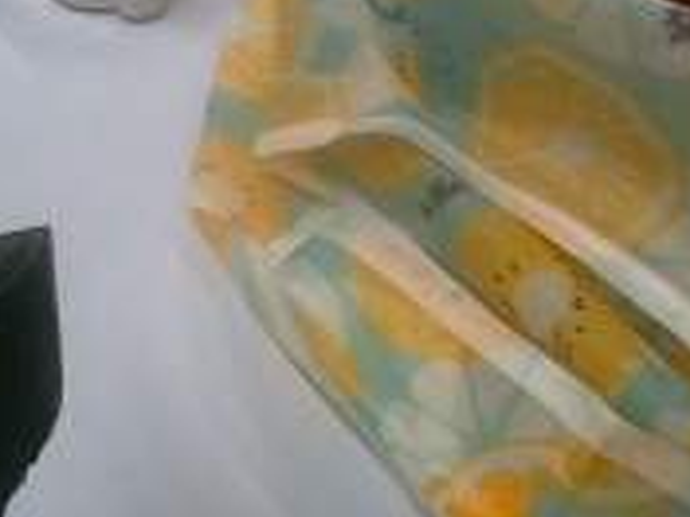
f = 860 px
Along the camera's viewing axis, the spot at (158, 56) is 0.26 m out.
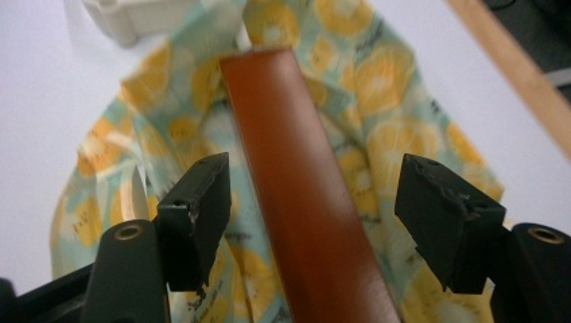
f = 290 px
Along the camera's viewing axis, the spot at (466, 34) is 0.31 m out.
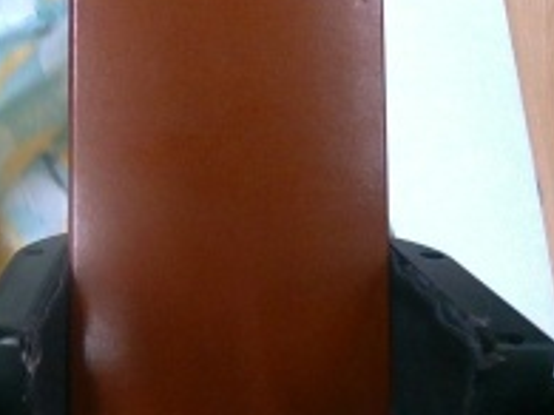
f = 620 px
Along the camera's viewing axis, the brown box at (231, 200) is 0.09 m out.
